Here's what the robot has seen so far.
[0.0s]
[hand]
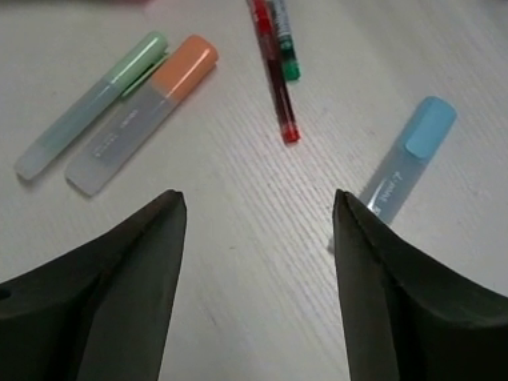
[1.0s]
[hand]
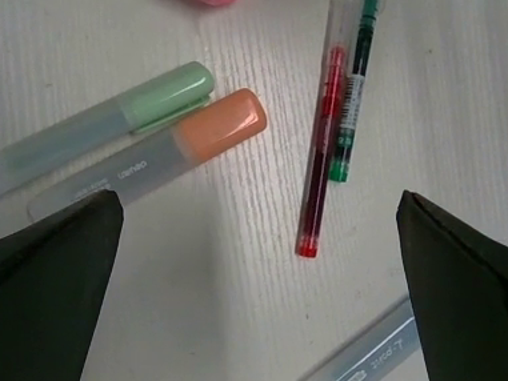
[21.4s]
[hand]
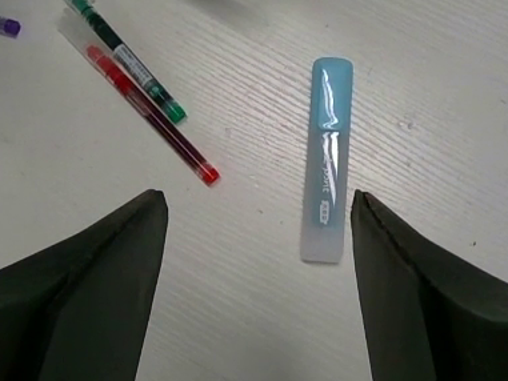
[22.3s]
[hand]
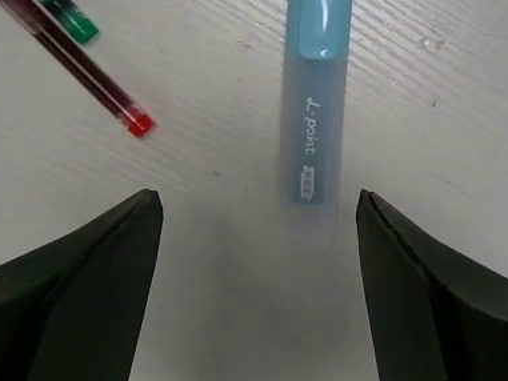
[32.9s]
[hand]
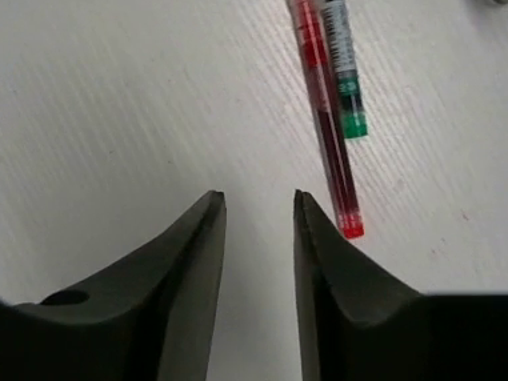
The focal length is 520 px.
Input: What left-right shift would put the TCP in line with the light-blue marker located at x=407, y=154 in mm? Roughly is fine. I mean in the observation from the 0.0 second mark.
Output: Best guess: 82 mm to the right.
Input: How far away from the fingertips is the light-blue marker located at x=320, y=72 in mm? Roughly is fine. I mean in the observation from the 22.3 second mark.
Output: The fingertips are 64 mm from the light-blue marker located at x=320, y=72.
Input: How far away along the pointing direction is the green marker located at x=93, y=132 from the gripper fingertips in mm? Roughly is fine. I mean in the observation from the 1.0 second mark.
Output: Around 77 mm forward.
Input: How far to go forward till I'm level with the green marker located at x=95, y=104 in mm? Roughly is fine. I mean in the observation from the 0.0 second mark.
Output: Roughly 137 mm.
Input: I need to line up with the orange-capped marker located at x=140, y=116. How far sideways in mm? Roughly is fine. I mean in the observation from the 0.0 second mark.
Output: It comes to 79 mm to the left.
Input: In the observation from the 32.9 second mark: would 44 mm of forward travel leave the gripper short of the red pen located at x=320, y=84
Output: Yes.
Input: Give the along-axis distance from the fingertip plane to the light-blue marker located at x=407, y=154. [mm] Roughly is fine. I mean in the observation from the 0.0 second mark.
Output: It's 116 mm.
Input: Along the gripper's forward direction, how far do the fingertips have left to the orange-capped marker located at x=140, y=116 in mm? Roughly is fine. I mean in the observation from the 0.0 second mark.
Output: Around 131 mm to go.
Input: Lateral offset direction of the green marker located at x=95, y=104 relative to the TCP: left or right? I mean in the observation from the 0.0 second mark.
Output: Left.
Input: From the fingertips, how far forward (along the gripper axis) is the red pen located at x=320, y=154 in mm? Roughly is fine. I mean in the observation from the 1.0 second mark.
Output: That'd be 90 mm.
